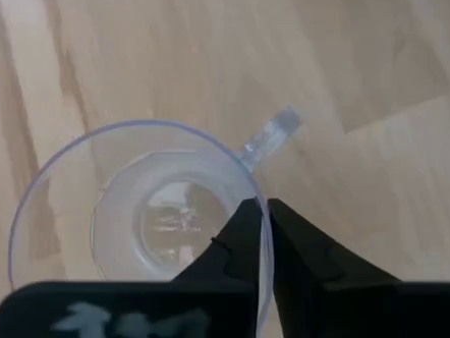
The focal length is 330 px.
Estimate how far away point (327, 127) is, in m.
0.162
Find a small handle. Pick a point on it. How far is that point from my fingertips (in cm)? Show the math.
Where the fingertips would meet: at (261, 213), depth ≈ 10.9 cm
Small handle: at (278, 130), depth ≈ 17.0 cm
Forward = object depth − fingertip depth = 17.0 − 10.9 = 6.1 cm
Right of the fingertips ≈ 1.5 cm
Down from the fingertips ≈ -3.2 cm
Total distance = √(forward² + right² + down²) = √(6.1² + 1.5² + (-3.2)²) = 7.0 cm
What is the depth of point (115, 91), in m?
0.205
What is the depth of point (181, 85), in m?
0.190
